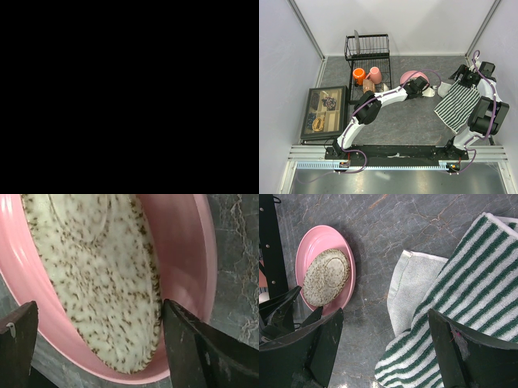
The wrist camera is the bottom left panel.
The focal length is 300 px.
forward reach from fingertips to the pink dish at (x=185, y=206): 3.8cm
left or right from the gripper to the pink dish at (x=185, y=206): Right
